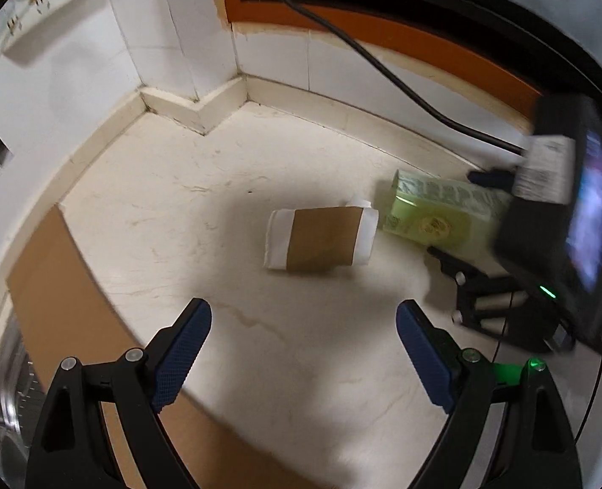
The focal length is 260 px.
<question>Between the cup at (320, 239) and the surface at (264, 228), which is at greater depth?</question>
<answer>surface at (264, 228)</answer>
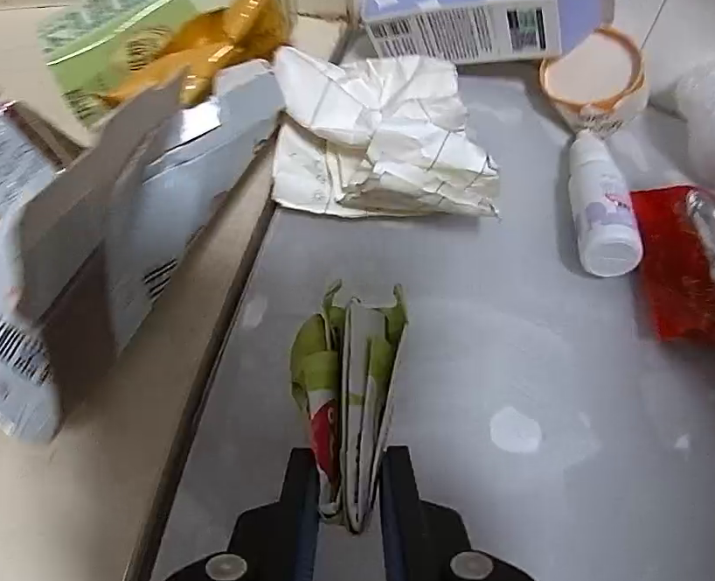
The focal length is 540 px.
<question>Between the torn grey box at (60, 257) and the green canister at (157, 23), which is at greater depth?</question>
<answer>green canister</answer>
